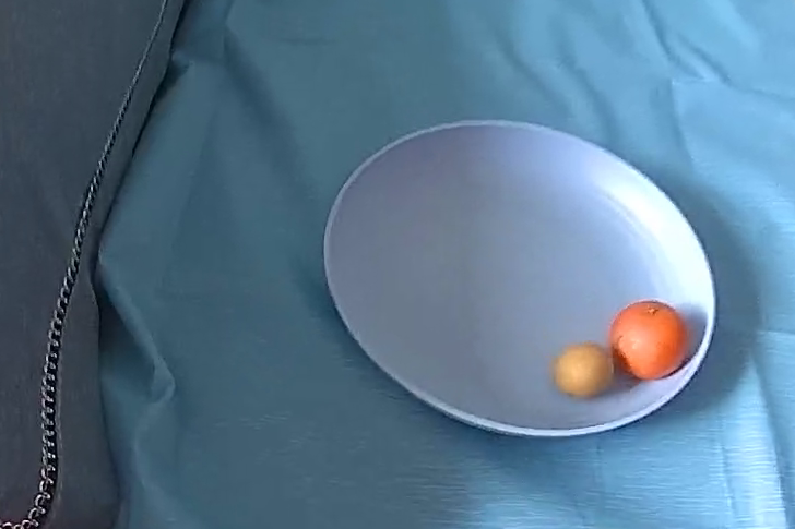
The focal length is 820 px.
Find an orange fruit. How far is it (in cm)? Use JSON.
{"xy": [647, 336], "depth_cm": 35.9}
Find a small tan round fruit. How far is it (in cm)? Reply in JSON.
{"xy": [586, 365], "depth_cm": 36.3}
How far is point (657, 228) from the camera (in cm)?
41.2
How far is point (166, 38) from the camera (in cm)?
50.8
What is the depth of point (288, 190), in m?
0.442
